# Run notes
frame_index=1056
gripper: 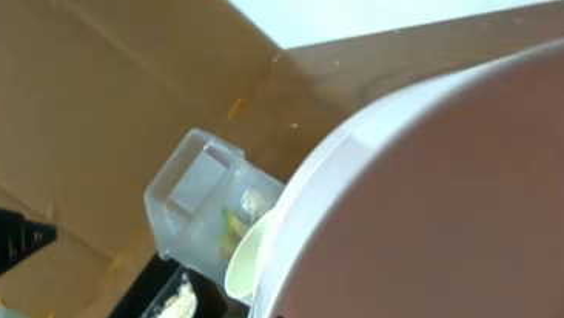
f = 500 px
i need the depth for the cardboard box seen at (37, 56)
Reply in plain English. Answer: The distance from the camera to the cardboard box seen at (37, 56) is 101.2 cm.
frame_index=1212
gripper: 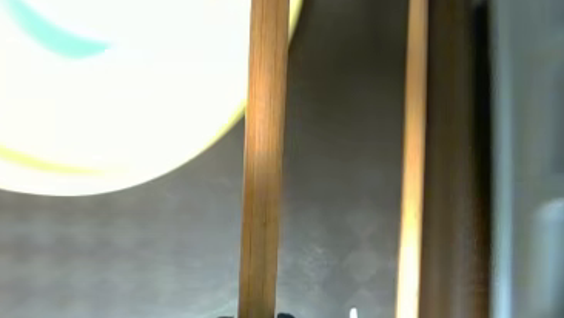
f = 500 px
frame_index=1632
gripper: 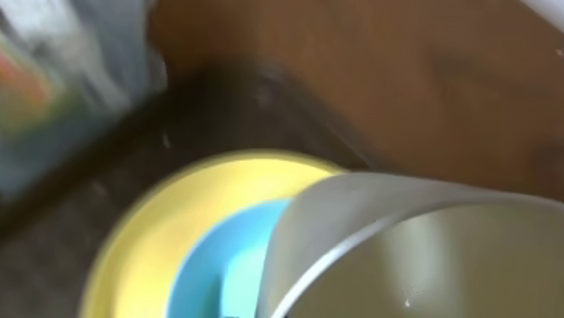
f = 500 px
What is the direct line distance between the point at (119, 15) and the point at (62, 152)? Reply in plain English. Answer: The estimated distance from the point at (62, 152) to the point at (119, 15) is 9.2 cm.
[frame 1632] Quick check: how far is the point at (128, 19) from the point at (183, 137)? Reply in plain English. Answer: In the real scene, the point at (128, 19) and the point at (183, 137) are separated by 7.7 cm, point to point.
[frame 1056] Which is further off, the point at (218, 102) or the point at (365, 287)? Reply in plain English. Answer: Between the point at (218, 102) and the point at (365, 287), the object deeper in the scene is the point at (218, 102).
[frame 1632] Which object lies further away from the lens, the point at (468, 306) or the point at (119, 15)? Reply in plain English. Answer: For the point at (468, 306) versus the point at (119, 15), the deeper object is the point at (119, 15).
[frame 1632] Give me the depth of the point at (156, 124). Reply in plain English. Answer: The z-distance from the camera to the point at (156, 124) is 30.3 cm.
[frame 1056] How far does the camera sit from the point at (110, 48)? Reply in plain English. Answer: Seen from the camera, the point at (110, 48) lies at a depth of 105.0 cm.
